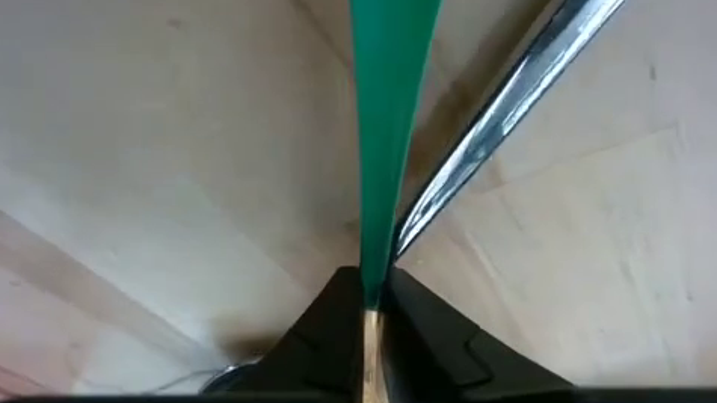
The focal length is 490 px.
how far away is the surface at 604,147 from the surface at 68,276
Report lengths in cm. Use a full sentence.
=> The surface at 68,276 and the surface at 604,147 are 13 centimeters apart.
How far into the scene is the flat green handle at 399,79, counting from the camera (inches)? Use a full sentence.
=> The camera sees the flat green handle at 399,79 at a depth of 3 inches.
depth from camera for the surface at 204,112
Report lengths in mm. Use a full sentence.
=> The estimated depth of the surface at 204,112 from the camera is 91 millimeters.
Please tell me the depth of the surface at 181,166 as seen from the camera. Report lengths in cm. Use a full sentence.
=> The z-distance from the camera to the surface at 181,166 is 10 centimeters.
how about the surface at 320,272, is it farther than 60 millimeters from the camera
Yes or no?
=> Yes.
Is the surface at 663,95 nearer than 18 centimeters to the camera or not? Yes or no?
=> Yes.
